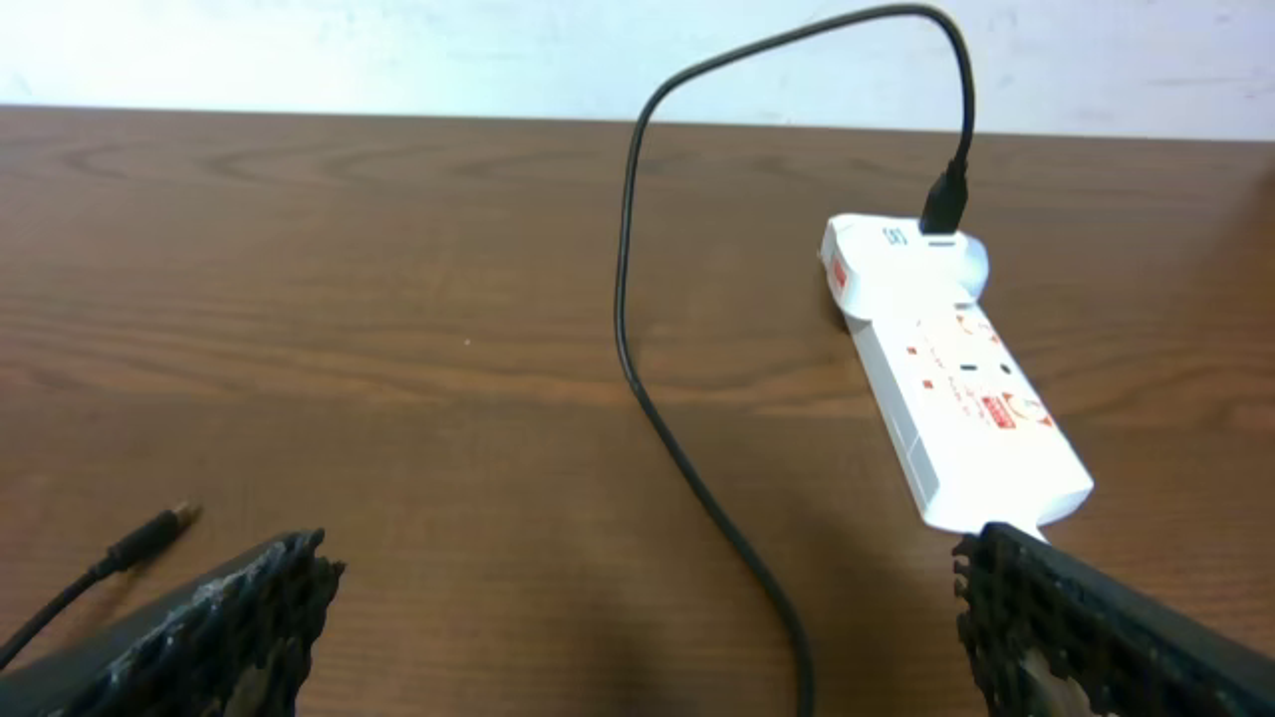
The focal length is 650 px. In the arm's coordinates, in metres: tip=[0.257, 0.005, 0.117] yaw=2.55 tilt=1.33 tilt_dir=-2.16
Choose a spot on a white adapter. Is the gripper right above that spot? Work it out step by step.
White adapter: at (993, 469)
Spot straight below the gripper: below the image
Gap right in the image ≈ 0.131 m
Gap up in the image ≈ 0.108 m
Image right, in the arm's axes = (cos(yaw), sin(yaw)) = (cos(2.55), sin(2.55)) = (-0.830, 0.558)
Image up, in the arm's axes = (-sin(yaw), cos(yaw)) = (-0.558, -0.830)
Move = gap right · image right + gap up · image up = 0.131 · (-0.830, 0.558) + 0.108 · (-0.558, -0.830) = (-0.169, -0.017) m
Target = tip + move = (0.257, 0.005) + (-0.169, -0.017) = (0.088, -0.012) m
Length of the move = √((-0.169)² + (-0.017)²) = 0.170 m
Lined up (within 0.02 m)? 0.170 ≥ 0.02, so no
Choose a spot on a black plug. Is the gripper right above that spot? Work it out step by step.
Black plug: at (949, 192)
Spot straight below the gripper: below the image
Gap right in the image ≈ 0.146 m
Gap up in the image ≈ 0.232 m
Image right, in the arm's axes = (cos(yaw), sin(yaw)) = (cos(2.55), sin(2.55)) = (-0.830, 0.558)
Image up, in the arm's axes = (-sin(yaw), cos(yaw)) = (-0.558, -0.830)
Move = gap right · image right + gap up · image up = 0.146 · (-0.830, 0.558) + 0.232 · (-0.558, -0.830) = (-0.251, -0.111) m
Target = tip + move = (0.257, 0.005) + (-0.251, -0.111) = (0.006, -0.106) m
Length of the move = √((-0.251)² + (-0.111)²) = 0.274 m
Lined up (within 0.02 m)? 0.274 ≥ 0.02, so no
